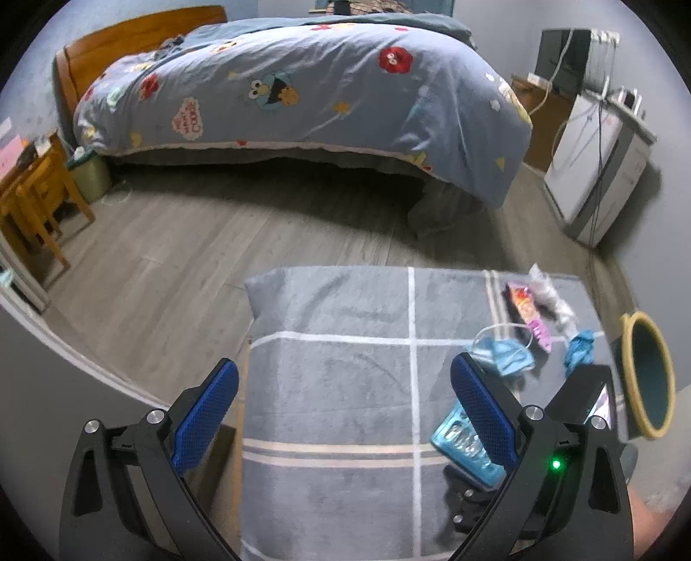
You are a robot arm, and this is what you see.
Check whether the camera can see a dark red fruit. no
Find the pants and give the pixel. not found
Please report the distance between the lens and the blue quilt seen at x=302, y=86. 517 millimeters
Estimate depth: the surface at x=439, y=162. 523 millimeters
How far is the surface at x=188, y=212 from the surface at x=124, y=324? 429 millimeters
